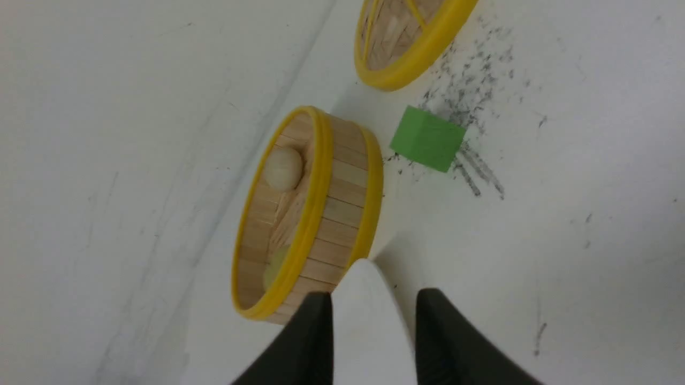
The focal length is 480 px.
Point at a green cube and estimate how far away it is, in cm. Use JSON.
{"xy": [426, 139], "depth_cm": 32.8}
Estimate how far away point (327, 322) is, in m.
0.101
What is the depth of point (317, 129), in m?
0.418
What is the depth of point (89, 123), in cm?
83.5
